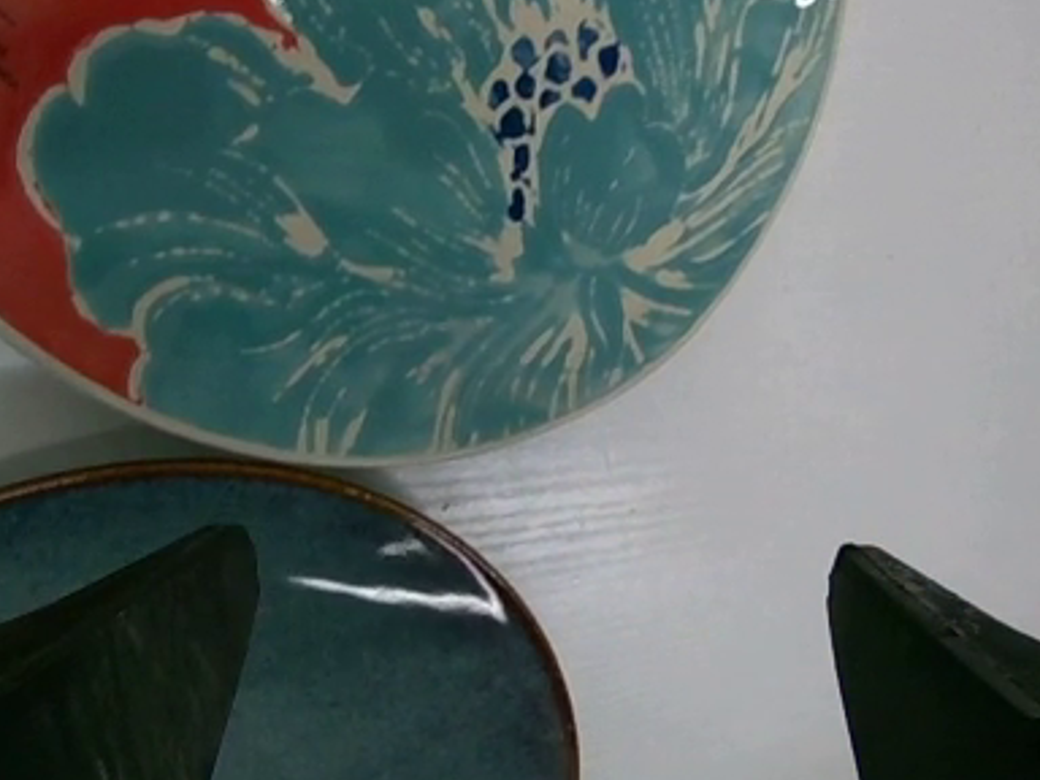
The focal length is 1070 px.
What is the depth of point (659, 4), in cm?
24.3
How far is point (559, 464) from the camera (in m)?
0.277
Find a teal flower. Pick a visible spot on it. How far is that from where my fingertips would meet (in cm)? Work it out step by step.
Where the fingertips would meet: pixel (536, 557), depth ≈ 14.9 cm
Teal flower: pixel (407, 226), depth ≈ 22.7 cm
Forward = object depth − fingertip depth = 22.7 − 14.9 = 7.8 cm
Right of the fingertips ≈ -3.1 cm
Down from the fingertips ≈ -6.2 cm
Distance = √(forward² + right² + down²) = √(7.8² + (-3.1)² + (-6.2)²) = 10.4 cm
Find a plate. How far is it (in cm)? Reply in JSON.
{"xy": [353, 117], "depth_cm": 21.6}
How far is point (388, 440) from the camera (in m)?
0.223
